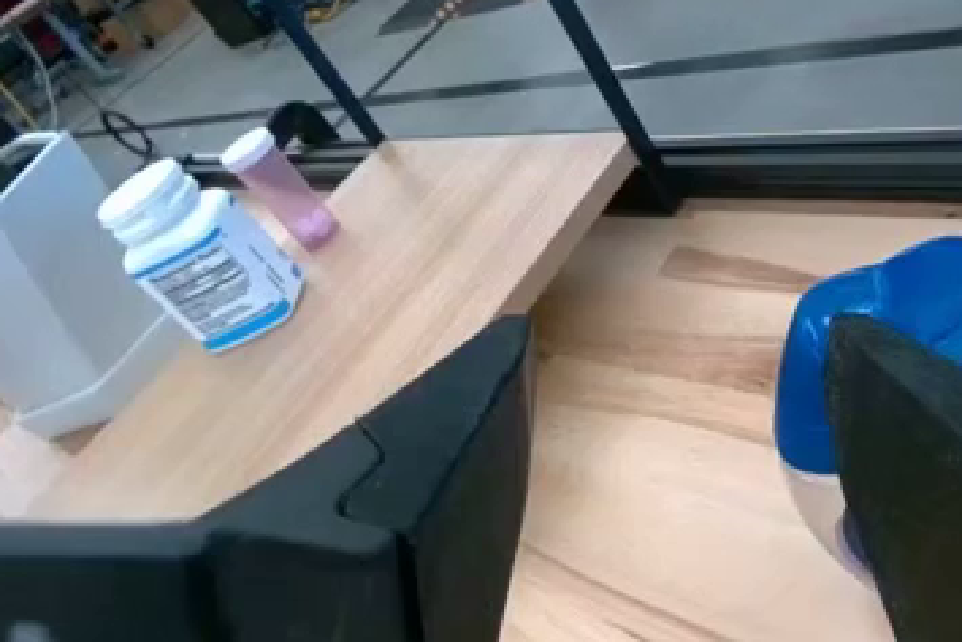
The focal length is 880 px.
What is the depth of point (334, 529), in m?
0.058
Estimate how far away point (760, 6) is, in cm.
232.9
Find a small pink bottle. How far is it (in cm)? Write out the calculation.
Pixel: (256, 161)
Endpoints: (236, 140), (330, 234)
Apparent span = sqrt((330 - 236)**2 + (234 - 140)**2) = 133 px
True span ~ 6.6 cm
Distance = focal length * true span / apparent span = 880 * 6.6 / 133 = 43.7 cm
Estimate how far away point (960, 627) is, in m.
0.074
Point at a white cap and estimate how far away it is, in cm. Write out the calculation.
Pixel: (153, 199)
Endpoints: (111, 229), (186, 175)
Apparent span = sqrt((186 - 111)**2 + (229 - 175)**2) = 92 px
True span ~ 3.7 cm
Distance = focal length * true span / apparent span = 880 * 3.7 / 92 = 35.4 cm
